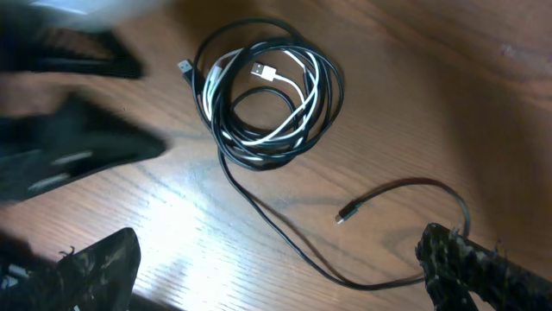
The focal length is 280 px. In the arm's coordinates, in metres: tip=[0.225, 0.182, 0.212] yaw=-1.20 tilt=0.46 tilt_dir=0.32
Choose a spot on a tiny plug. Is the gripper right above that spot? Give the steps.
Tiny plug: pixel (343, 215)
Spot straight below the gripper: (269, 191)
Error right in the picture ≈ 0.085 m
Error up in the picture ≈ -0.028 m
Picture right, in the arm's axes = (cos(yaw), sin(yaw)) = (cos(-1.20), sin(-1.20)) = (0.362, -0.932)
Picture up, in the arm's axes = (-sin(yaw), cos(yaw)) = (0.932, 0.362)
Move = error right × picture right + error up × picture up = 0.085 × (0.362, -0.932) + (-0.028) × (0.932, 0.362) = (0.005, -0.089) m
Target = tip + move = (0.225, 0.182) + (0.005, -0.089) = (0.230, 0.093) m
Length of the move = √(0.005² + (-0.089)²) = 0.089 m
Lined up (within 0.02 m)? 0.089 ≥ 0.02, so no
